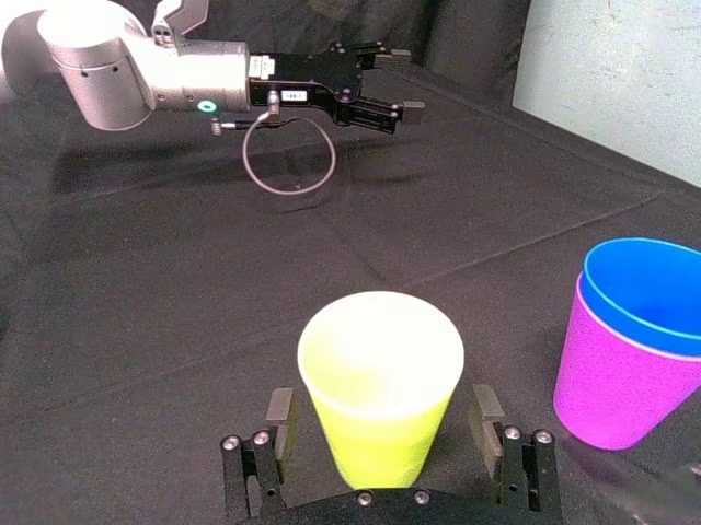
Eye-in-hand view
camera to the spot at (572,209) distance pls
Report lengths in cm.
39.5 centimetres
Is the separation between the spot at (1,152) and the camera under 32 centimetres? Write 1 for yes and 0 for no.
0
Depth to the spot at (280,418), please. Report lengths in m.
0.163 metres
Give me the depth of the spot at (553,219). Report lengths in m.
0.383 metres
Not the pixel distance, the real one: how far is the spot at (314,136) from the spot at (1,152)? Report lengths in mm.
516 millimetres
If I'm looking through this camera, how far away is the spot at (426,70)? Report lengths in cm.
77.2 centimetres
